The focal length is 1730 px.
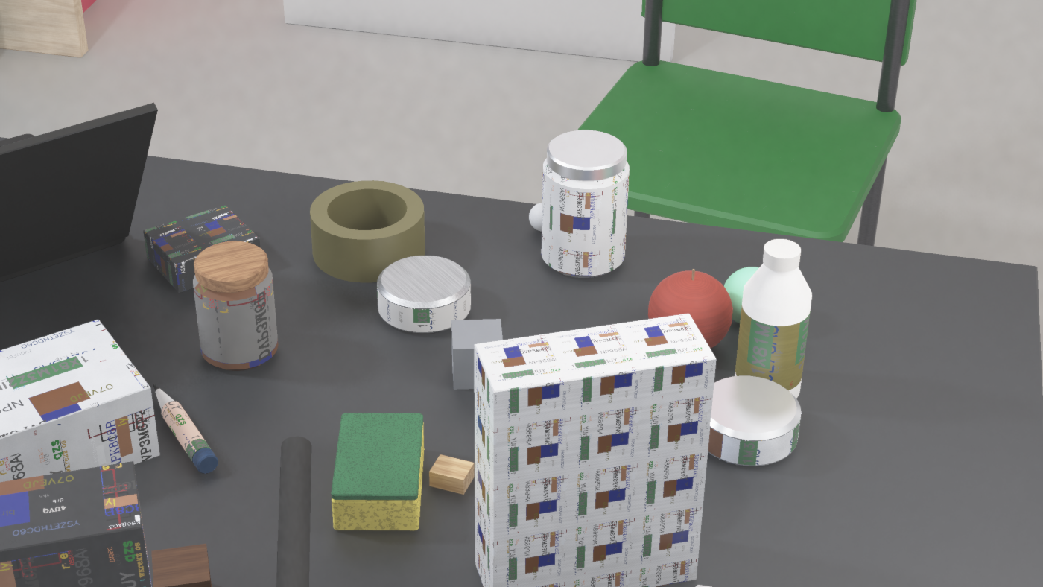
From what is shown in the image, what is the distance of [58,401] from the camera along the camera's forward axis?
1355 mm

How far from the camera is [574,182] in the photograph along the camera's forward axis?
1577mm

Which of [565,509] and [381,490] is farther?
[381,490]

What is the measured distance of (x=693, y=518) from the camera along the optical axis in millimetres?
1261

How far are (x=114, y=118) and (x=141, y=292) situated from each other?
19.9cm

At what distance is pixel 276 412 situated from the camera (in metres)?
1.462

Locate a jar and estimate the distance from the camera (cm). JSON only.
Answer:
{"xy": [585, 203], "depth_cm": 158.4}

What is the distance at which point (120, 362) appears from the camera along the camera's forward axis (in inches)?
55.09

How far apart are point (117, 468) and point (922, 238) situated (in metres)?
2.343

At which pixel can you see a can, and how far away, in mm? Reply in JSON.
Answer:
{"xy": [423, 294], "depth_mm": 1548}

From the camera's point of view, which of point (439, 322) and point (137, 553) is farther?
point (439, 322)

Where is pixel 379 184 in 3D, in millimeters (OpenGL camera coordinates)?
(-138, 106, -1683)

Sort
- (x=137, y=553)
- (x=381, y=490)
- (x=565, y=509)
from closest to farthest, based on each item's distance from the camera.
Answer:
(x=137, y=553) → (x=565, y=509) → (x=381, y=490)

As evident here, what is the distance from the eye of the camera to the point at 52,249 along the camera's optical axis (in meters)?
1.620

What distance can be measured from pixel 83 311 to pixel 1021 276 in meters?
0.881

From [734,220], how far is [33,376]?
48.17 inches

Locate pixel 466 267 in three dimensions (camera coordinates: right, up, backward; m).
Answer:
(-0.052, 0.025, -1.651)

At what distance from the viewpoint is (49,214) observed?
61.39 inches

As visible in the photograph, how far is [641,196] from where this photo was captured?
242.6cm
